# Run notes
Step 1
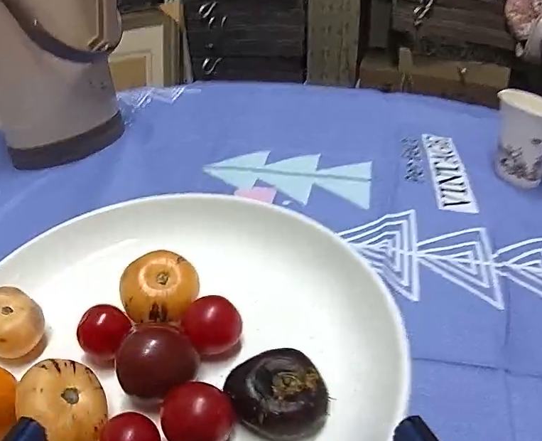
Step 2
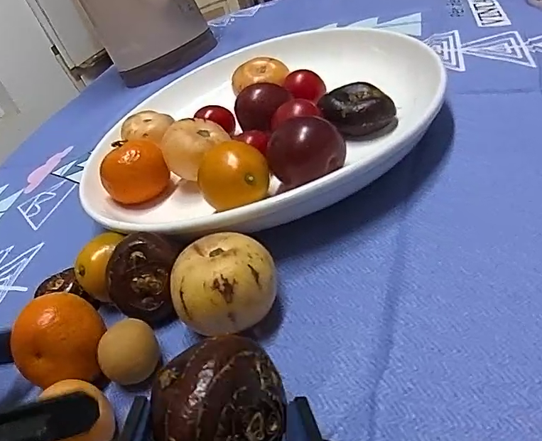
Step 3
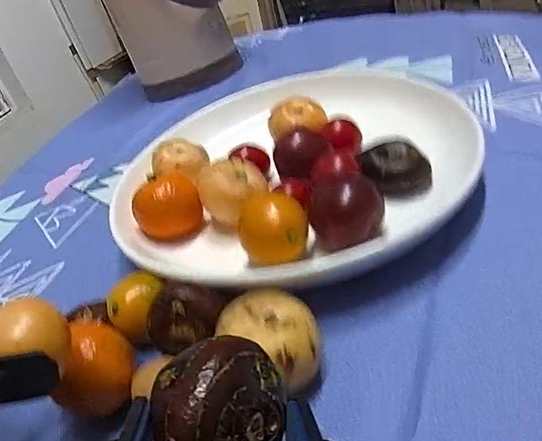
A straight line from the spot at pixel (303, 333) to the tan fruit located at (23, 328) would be 108 mm long.
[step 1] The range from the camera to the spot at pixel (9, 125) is 455 mm.
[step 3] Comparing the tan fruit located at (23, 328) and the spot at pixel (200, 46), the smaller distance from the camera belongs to the tan fruit located at (23, 328).
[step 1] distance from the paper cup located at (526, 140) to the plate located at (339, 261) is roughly 264 mm
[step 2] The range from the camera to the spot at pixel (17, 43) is 1337 mm.
